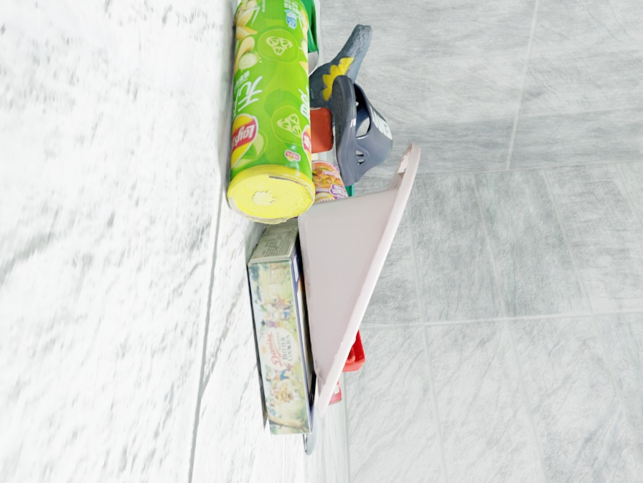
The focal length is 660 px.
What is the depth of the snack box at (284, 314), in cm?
70.5
